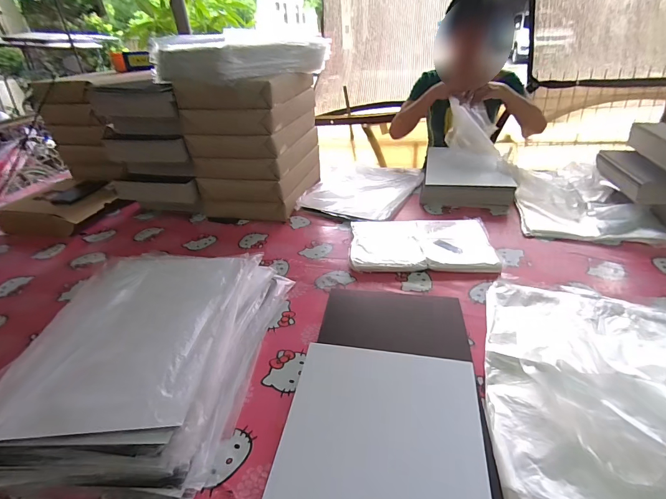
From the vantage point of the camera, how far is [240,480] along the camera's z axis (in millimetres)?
430

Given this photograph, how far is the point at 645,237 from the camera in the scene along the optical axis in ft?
2.756

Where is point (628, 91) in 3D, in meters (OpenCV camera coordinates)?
(1.355, -0.725, 1.613)

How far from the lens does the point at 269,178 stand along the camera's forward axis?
0.971 metres

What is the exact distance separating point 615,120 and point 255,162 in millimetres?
1754

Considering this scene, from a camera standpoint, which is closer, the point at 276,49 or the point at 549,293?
the point at 549,293

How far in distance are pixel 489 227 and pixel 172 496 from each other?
870mm

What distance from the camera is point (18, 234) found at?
1.007 metres

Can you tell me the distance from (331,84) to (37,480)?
1860 millimetres

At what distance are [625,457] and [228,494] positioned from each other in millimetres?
462

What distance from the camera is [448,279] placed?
748 millimetres

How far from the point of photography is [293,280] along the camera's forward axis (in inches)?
30.29

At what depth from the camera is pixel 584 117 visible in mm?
1697

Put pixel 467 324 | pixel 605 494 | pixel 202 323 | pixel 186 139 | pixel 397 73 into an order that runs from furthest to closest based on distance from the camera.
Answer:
pixel 397 73, pixel 186 139, pixel 467 324, pixel 202 323, pixel 605 494

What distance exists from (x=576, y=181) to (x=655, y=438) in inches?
34.00

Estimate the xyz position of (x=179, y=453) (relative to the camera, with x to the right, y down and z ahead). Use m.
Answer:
(-0.183, 0.243, 0.420)

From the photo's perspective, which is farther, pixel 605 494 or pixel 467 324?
pixel 467 324

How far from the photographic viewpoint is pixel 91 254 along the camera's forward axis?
922 mm

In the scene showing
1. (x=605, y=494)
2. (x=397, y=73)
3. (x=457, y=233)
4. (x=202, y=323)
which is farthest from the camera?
(x=397, y=73)

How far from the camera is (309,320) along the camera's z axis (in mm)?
666

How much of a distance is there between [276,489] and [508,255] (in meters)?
0.670

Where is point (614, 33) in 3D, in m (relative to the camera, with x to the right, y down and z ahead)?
(1.288, -0.987, 1.609)
